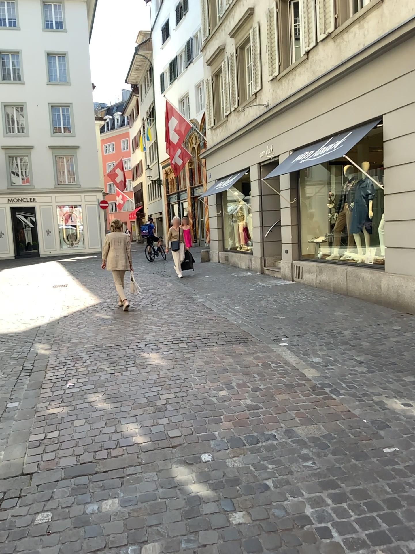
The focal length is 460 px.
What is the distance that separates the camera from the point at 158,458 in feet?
9.77

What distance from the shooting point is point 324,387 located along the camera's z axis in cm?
409

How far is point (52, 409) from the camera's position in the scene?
388 centimetres

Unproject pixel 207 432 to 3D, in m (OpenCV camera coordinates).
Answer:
(-0.01, 1.12, 3.29)

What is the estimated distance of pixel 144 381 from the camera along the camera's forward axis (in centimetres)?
439

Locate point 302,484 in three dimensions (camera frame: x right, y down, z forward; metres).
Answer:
(0.53, 1.18, 2.61)

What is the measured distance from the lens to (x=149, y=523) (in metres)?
2.35

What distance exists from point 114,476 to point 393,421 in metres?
2.01

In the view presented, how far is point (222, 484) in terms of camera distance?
2.65 m

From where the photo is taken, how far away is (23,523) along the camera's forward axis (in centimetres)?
241

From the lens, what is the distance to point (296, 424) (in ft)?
11.1

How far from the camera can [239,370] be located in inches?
181

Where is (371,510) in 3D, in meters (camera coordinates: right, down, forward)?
(0.84, 1.20, 2.36)

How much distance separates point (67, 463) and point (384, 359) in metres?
3.31
